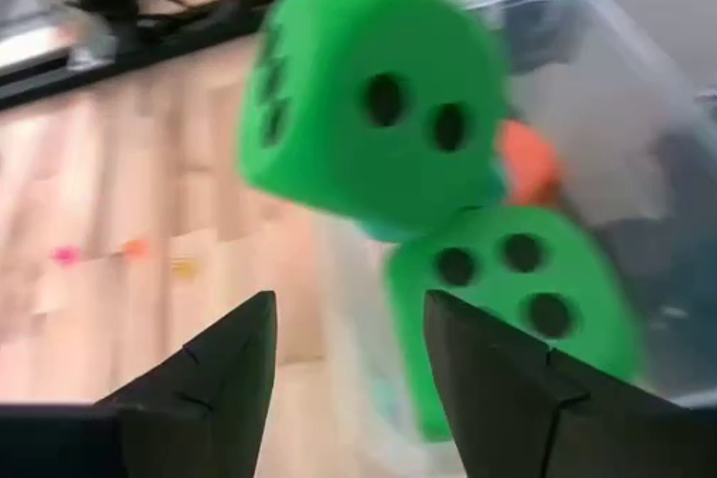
- how far to the foam dice at (374, 107) from the fingertips
Options: 0.031 metres | 0.063 metres
- 0.063 metres
